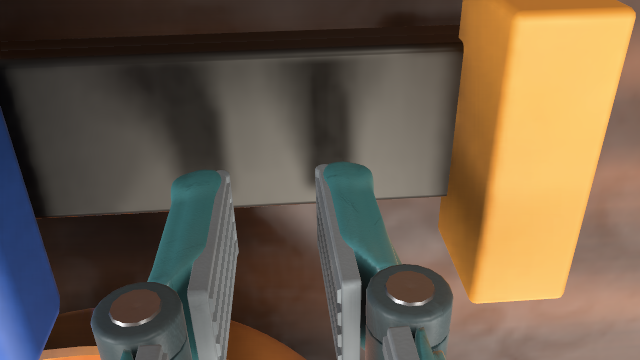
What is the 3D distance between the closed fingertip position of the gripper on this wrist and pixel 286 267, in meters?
0.080

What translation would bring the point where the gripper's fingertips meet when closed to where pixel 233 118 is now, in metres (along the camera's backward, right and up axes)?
(-0.014, -0.012, 0.030)

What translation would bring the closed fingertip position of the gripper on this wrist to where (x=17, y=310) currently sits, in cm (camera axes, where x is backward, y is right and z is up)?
(0.3, -5.8, -1.4)

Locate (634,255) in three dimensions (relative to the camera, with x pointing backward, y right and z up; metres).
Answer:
(-0.224, 0.119, -0.029)

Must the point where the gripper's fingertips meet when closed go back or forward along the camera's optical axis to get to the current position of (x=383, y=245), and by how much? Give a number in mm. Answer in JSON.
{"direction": "back", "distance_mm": 21}

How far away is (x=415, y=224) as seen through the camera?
0.209m

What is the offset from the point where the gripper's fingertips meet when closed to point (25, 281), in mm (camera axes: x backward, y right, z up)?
(0, -58, -9)

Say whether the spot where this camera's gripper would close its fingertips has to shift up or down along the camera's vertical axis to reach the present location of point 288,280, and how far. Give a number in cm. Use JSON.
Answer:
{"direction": "down", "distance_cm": 2.2}

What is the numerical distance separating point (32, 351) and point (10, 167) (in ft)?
0.143

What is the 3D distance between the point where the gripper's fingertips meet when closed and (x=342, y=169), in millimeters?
23

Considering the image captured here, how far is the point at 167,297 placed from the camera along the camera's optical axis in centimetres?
10.1

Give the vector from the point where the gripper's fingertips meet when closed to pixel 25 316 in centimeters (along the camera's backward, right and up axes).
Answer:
(0.0, -5.7, -1.7)

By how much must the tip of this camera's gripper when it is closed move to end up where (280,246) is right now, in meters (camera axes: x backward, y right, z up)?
(-0.073, -0.004, -0.009)

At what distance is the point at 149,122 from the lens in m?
0.148

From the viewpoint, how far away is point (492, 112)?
12.8 cm

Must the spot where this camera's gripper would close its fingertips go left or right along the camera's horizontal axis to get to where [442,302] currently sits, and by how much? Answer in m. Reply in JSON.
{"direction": "right", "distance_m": 0.030}

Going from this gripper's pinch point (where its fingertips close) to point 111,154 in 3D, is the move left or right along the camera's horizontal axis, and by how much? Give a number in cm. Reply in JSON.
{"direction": "left", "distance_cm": 4.4}

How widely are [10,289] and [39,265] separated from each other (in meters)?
0.015

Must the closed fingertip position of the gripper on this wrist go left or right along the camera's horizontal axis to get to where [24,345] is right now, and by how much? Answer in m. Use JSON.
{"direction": "left", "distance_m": 0.058}

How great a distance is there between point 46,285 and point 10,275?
0.019 m
